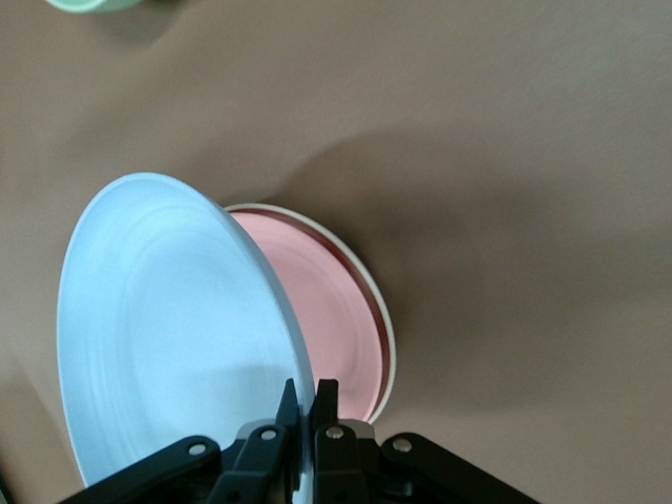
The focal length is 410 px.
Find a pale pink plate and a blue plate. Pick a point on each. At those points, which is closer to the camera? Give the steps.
Pale pink plate: at (334, 296), depth ≈ 27.2 cm
Blue plate: at (181, 341), depth ≈ 22.4 cm
Compare the depths: 22.4 < 27.2
Closer: blue plate
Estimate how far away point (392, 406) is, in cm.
30.9
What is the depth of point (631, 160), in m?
0.21
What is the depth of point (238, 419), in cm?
21.0
